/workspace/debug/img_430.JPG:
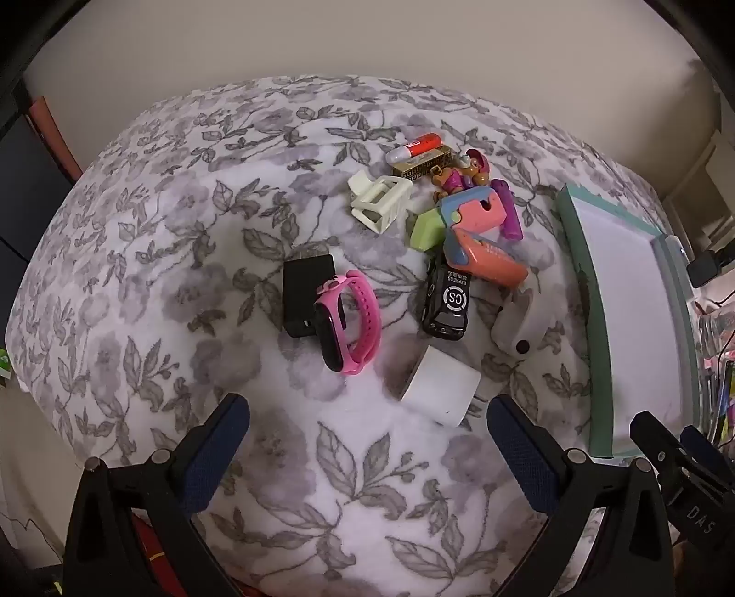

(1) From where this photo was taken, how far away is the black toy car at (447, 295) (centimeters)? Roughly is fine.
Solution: 19 cm.
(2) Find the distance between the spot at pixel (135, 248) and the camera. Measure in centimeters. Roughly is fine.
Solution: 24 cm.
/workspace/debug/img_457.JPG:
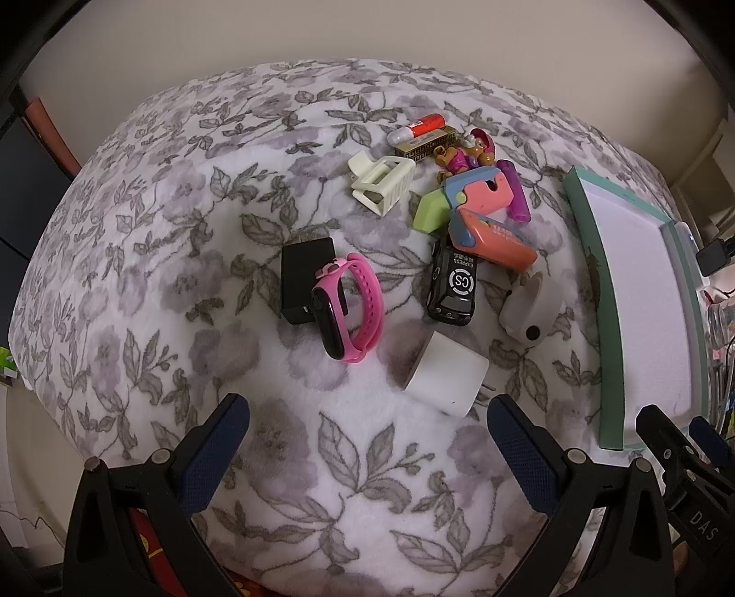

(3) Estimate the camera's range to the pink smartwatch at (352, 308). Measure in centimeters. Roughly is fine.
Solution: 20 cm.
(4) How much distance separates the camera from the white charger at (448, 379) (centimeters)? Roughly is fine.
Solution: 16 cm.
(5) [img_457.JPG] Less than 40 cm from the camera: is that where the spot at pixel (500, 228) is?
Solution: Yes.
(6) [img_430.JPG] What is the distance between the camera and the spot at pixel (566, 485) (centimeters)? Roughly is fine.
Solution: 5 cm.
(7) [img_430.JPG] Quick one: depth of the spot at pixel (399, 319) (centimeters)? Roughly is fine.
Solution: 21 cm.
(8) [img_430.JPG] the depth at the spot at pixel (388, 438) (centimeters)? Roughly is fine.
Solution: 18 cm.
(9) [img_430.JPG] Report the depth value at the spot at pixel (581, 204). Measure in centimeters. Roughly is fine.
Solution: 26 cm.
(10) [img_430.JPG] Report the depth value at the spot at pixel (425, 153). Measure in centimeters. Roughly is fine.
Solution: 26 cm.
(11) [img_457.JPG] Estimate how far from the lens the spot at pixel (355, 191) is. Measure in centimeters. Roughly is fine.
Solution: 22 cm.
